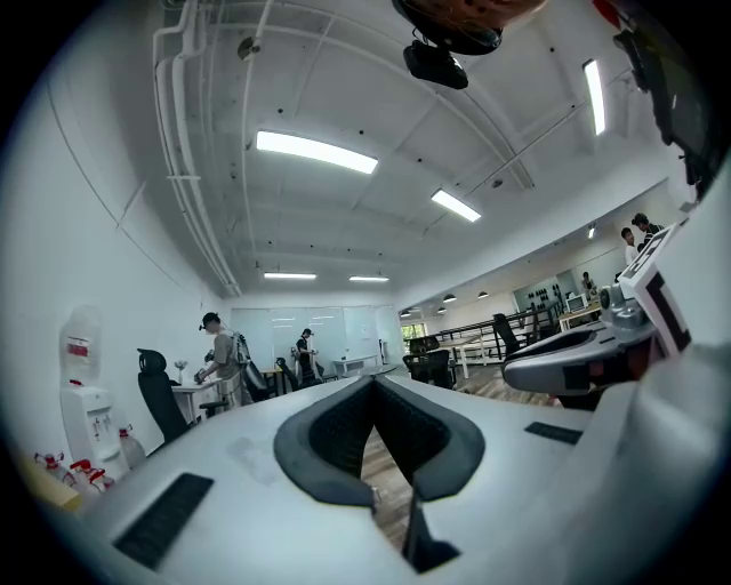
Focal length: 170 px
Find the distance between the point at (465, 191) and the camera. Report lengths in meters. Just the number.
2.98
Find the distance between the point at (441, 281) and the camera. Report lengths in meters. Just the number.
4.70
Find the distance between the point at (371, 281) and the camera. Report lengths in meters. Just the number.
6.31
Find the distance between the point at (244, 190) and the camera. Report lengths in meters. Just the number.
1.62
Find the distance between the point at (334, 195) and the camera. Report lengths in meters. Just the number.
2.91
